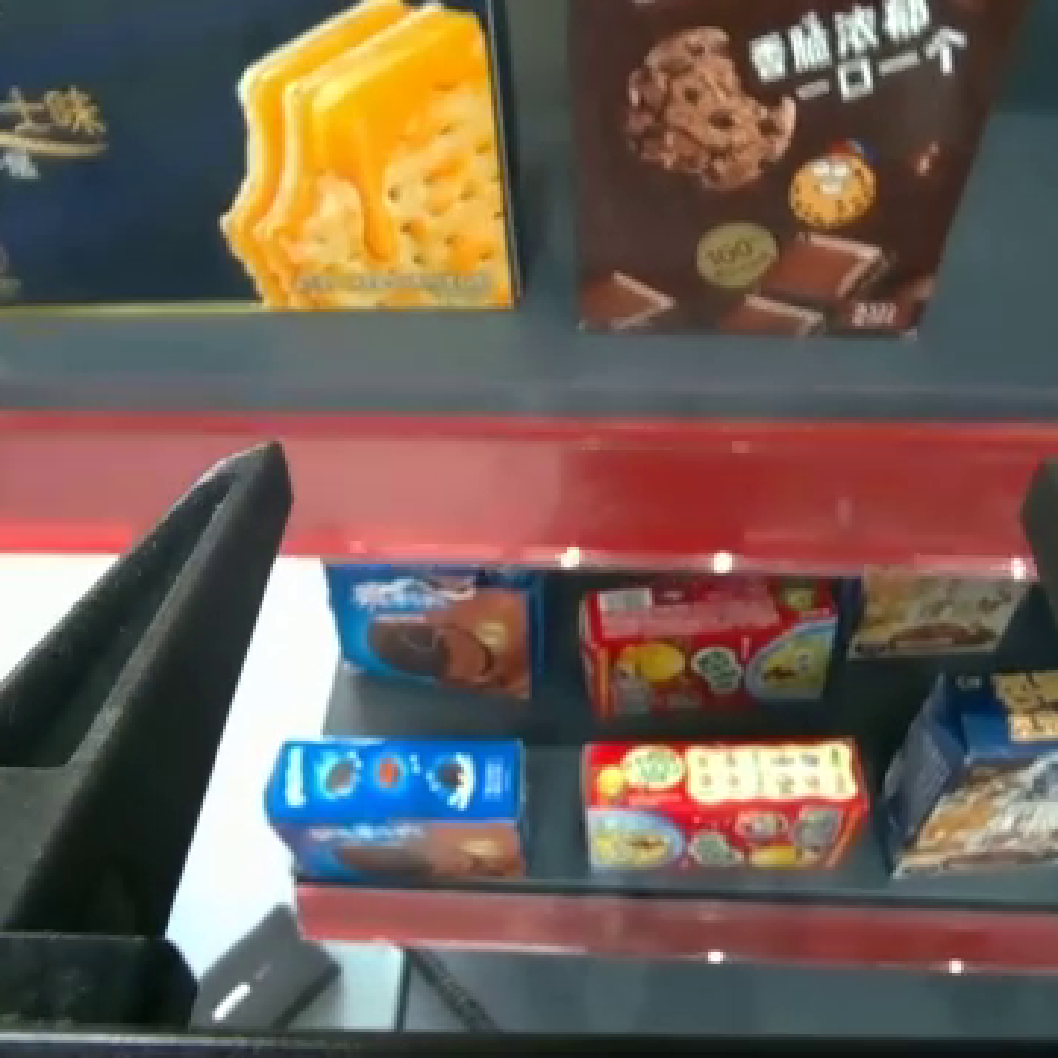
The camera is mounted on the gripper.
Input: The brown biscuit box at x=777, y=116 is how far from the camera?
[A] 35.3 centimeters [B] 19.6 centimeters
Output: B
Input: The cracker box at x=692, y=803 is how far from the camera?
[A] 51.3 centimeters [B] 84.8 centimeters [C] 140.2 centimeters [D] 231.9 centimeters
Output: A
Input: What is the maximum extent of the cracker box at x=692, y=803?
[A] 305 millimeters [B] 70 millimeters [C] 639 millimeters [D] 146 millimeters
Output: D
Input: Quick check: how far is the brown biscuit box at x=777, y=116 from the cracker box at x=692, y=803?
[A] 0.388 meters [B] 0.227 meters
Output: A
